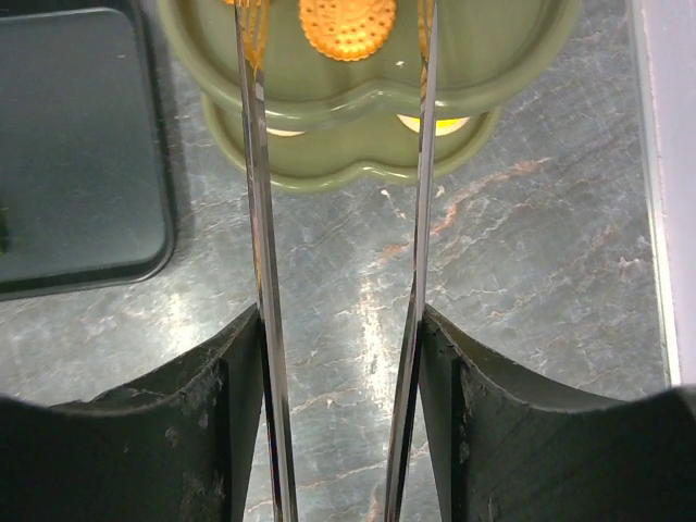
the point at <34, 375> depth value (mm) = 358
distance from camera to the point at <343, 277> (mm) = 367
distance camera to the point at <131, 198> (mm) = 354
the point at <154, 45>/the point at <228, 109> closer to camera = point at <228, 109>
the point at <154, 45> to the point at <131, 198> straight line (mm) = 128
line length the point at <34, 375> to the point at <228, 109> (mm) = 303
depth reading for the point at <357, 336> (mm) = 370
